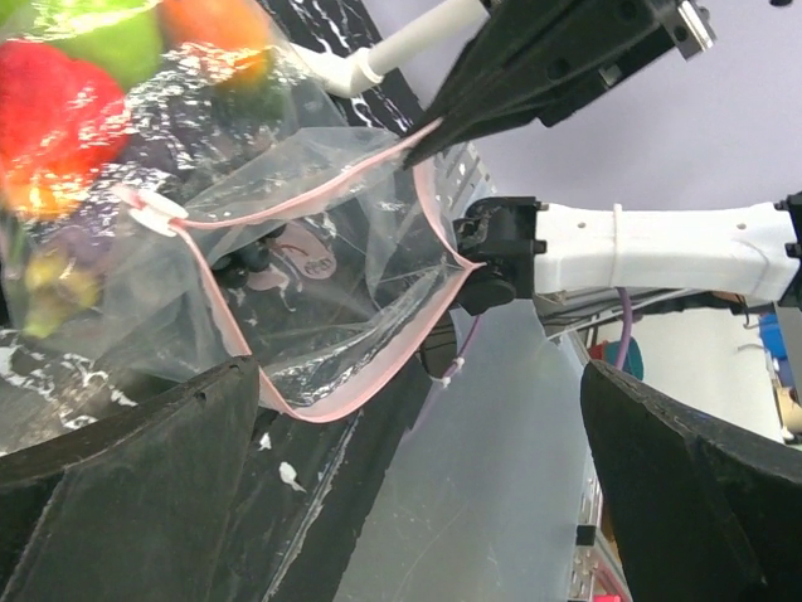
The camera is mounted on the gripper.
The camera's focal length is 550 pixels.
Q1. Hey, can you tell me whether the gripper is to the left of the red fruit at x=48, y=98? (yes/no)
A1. No.

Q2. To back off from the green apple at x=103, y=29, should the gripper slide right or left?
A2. Right.

